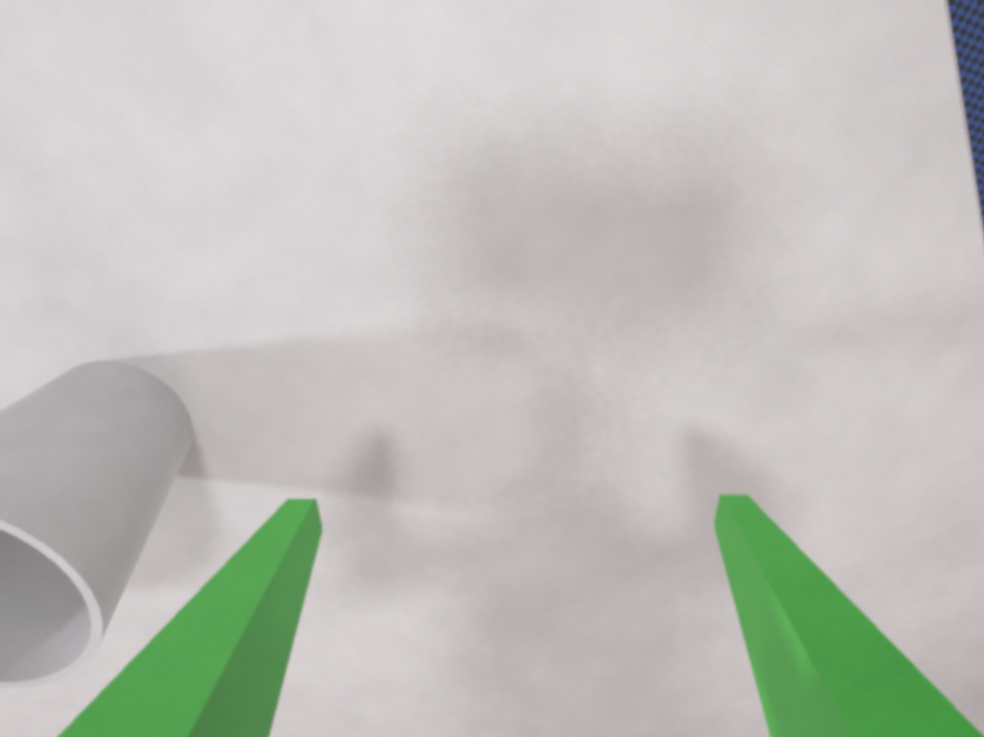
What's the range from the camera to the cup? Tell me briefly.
Around 19.3 cm.
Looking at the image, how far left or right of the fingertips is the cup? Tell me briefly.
Something like 12.6 cm left.
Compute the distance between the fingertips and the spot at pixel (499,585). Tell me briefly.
16.4 cm, roughly.
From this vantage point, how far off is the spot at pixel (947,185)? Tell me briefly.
Depth: 23.2 cm.
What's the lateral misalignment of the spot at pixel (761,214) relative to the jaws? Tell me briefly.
Roughly 8.5 cm right.
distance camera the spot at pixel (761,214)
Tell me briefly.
Roughly 23.5 cm from the viewpoint.
